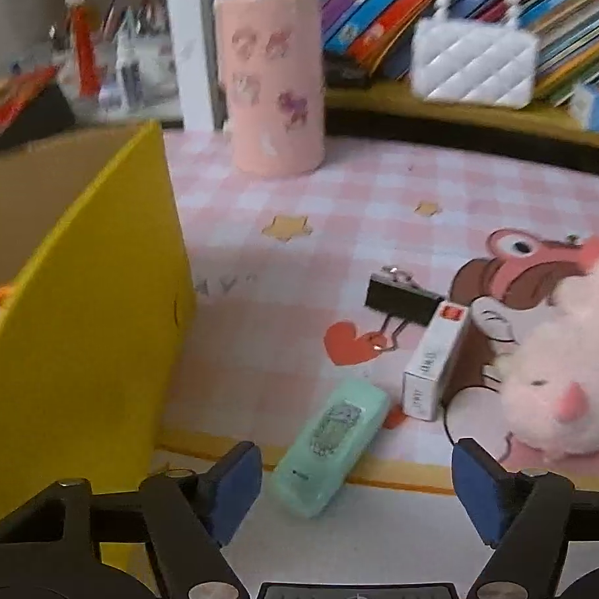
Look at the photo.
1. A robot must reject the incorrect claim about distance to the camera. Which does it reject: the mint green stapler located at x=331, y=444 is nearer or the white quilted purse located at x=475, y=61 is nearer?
the white quilted purse is nearer
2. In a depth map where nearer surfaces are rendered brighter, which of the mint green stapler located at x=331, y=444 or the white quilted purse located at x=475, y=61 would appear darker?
the white quilted purse
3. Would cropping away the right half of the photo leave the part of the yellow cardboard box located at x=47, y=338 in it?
yes
